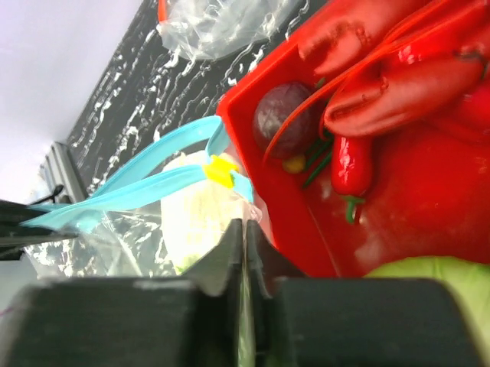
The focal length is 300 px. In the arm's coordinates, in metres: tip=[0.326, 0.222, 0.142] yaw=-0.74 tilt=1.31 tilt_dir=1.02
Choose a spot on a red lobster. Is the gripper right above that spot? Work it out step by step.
Red lobster: pixel (400, 61)
Going straight down, the gripper lands at: (335, 256)
Error right in the picture: about 0.081 m
Error up in the picture: about 0.092 m
Picture right, in the arm's axes = (cos(yaw), sin(yaw)) = (cos(-0.74), sin(-0.74)) = (0.738, -0.674)
Picture up, in the arm's axes = (-sin(yaw), cos(yaw)) = (0.674, 0.738)
Move = error right * picture right + error up * picture up = 0.081 * (0.738, -0.674) + 0.092 * (0.674, 0.738) = (0.122, 0.013) m
New position = tip + move = (0.326, 0.222) + (0.122, 0.013) = (0.448, 0.235) m
Distance to move = sqrt(0.122^2 + 0.013^2) = 0.123 m
Lined up (within 0.02 m)? 0.123 >= 0.02, so no
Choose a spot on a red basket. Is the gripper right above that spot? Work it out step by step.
Red basket: pixel (426, 208)
Going straight down, the gripper lands at: (335, 256)
Error right in the picture: about 0.071 m
Error up in the picture: about 0.027 m
Picture right, in the arm's axes = (cos(yaw), sin(yaw)) = (cos(-0.74), sin(-0.74)) = (0.738, -0.674)
Picture up, in the arm's axes = (-sin(yaw), cos(yaw)) = (0.674, 0.738)
Move = error right * picture right + error up * picture up = 0.071 * (0.738, -0.674) + 0.027 * (0.674, 0.738) = (0.071, -0.028) m
New position = tip + move = (0.326, 0.222) + (0.071, -0.028) = (0.397, 0.194) m
Distance to move = sqrt(0.071^2 + (-0.028)^2) = 0.076 m
Lined up (within 0.02 m)? 0.076 >= 0.02, so no
